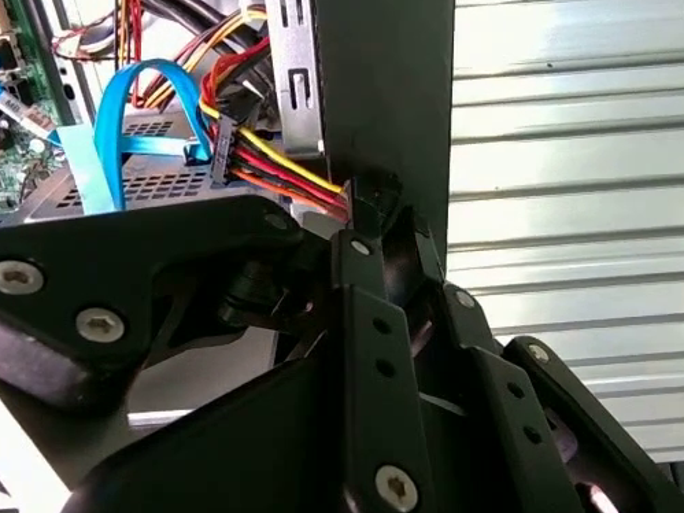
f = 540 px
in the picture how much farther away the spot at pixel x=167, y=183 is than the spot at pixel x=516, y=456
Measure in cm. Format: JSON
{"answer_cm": 14.8}
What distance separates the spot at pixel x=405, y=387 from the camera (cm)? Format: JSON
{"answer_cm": 8.3}
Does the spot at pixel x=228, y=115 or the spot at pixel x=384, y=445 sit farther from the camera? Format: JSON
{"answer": "spot at pixel x=228, y=115"}
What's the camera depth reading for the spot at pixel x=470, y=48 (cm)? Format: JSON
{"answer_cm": 31.3}
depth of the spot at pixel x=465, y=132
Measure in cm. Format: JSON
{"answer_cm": 34.1}
